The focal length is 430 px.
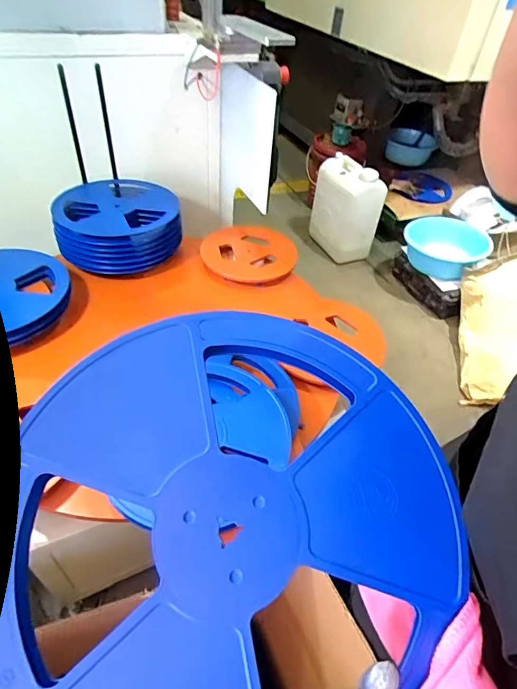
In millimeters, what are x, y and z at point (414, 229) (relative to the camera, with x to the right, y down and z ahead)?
(661, -489, 1811)

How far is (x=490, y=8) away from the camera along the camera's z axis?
1389mm

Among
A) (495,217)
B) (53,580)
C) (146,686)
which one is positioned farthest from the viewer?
(495,217)

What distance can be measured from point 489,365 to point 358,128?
4.487 feet

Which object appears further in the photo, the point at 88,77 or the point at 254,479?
the point at 88,77

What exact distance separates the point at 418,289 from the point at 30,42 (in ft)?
5.111

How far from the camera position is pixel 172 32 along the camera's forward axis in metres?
1.105

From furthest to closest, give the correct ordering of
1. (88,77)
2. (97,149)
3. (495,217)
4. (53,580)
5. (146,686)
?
(495,217) → (97,149) → (88,77) → (53,580) → (146,686)

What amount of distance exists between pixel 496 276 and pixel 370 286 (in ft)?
1.600

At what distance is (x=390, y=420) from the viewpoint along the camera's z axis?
329 mm

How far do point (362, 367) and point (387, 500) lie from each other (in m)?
0.100

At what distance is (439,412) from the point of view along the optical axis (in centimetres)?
149.6

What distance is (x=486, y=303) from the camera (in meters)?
1.615

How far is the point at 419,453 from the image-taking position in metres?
0.319

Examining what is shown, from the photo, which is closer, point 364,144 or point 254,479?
point 254,479

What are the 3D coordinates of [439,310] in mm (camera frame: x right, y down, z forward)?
(762, -142, 1806)

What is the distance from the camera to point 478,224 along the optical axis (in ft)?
6.127

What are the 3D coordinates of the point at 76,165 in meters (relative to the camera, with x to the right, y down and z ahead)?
(-0.503, -0.494, 1.180)

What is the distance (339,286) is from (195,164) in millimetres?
828

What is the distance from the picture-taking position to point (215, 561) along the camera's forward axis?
28.1cm

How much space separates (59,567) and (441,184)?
90.68 inches

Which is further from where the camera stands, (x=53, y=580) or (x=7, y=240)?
(x=7, y=240)

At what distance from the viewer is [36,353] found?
2.852ft
